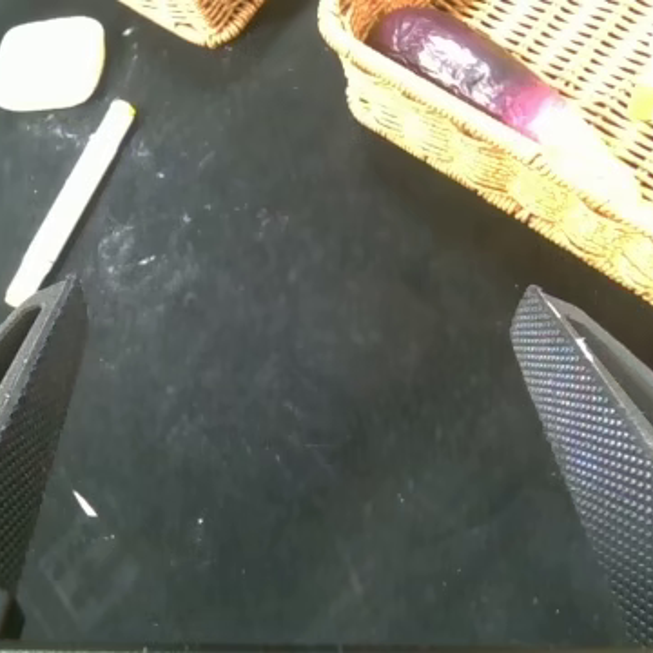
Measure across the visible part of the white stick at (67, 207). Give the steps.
Physical span ≈ 15.6 cm
Edges: (12, 306), (127, 104)
Span in the image = √((127 − 12)² + (306 − 104)²) = 232 px
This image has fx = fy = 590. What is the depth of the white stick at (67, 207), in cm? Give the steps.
Distance from the camera = focal length × physical span ÷ span in the image = 590 × 15.6 ÷ 232 = 39.7 cm
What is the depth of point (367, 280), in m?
0.31
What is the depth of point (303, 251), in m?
0.33
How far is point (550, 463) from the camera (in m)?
0.26
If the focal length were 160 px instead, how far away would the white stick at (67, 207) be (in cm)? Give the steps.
Distance from the camera = focal length × physical span ÷ span in the image = 160 × 15.6 ÷ 232 = 10.8 cm
